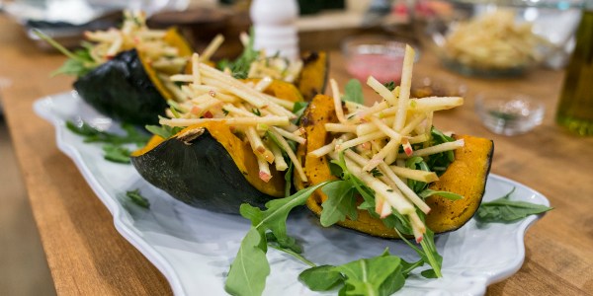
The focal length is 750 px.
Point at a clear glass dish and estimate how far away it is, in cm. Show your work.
Position in the image: (509, 112)
Edges: (475, 108), (543, 117)
Apparent size = √((543 − 475)² + (117 − 108)²) = 69 px
Real size ≈ 6.5 cm
Distance = focal length × real size / apparent size = 750 × 6.5 / 69 = 70.7 cm
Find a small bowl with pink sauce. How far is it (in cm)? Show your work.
Position in the image: (375, 57)
Edges: (342, 51), (416, 60)
Apparent size = √((416 − 342)² + (60 − 51)²) = 75 px
Real size ≈ 8.7 cm
Distance = focal length × real size / apparent size = 750 × 8.7 / 75 = 87.0 cm
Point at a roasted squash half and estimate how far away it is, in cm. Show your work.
Position in the image: (451, 181)
Edges: (298, 155), (482, 194)
Apparent size = √((482 − 298)² + (194 − 155)²) = 188 px
Real size ≈ 11.3 cm
Distance = focal length × real size / apparent size = 750 × 11.3 / 188 = 45.1 cm
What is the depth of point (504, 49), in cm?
84.7
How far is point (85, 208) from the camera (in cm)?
53.9
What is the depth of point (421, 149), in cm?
44.8
